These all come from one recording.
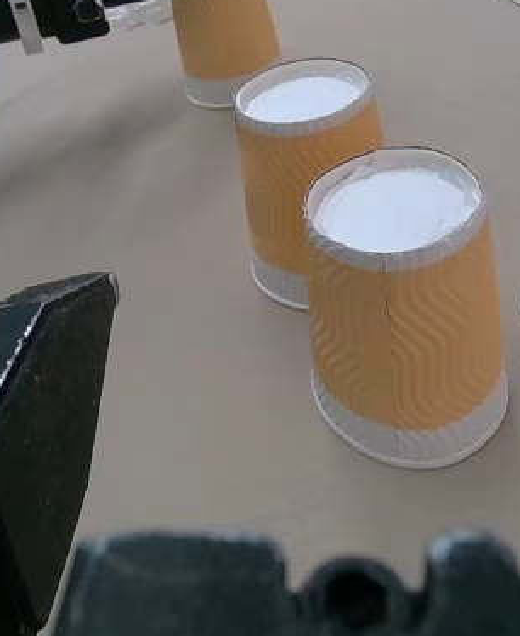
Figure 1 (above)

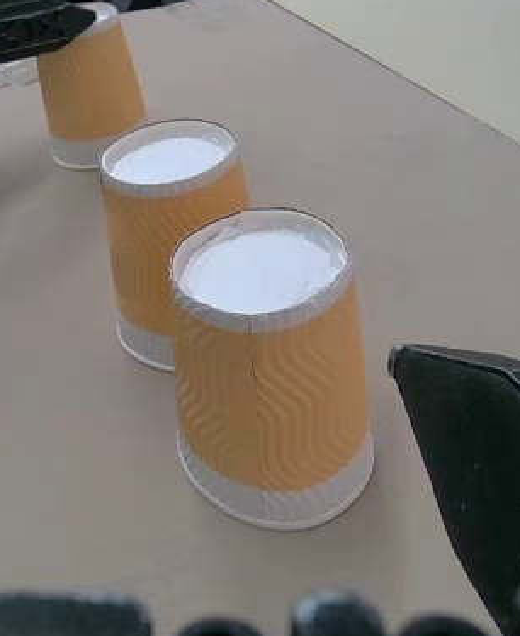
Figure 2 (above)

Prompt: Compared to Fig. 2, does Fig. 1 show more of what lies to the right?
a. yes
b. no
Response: b

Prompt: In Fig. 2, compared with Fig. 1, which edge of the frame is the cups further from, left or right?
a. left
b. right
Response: b

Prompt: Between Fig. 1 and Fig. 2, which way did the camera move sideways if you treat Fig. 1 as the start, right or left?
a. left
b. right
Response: b

